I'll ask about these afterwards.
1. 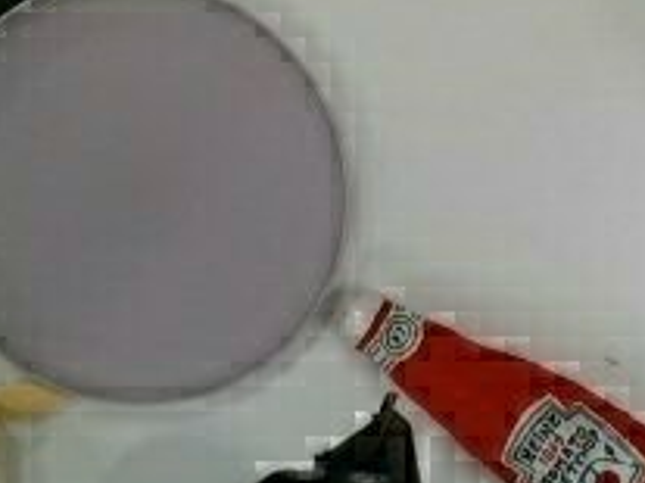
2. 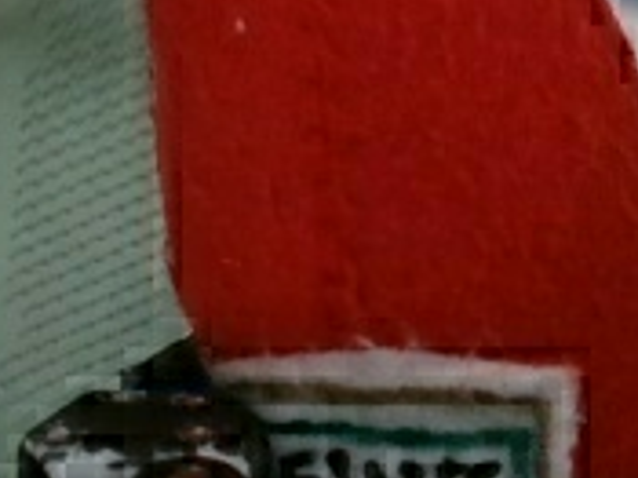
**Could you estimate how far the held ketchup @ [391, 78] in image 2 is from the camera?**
12.4 cm.

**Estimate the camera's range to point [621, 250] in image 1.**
56.7 cm.

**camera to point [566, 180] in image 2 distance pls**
12.6 cm.

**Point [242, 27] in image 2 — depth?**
12.2 cm.

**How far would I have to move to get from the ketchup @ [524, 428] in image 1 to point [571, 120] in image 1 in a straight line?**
18.5 cm.

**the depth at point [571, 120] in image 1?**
57.0 cm.

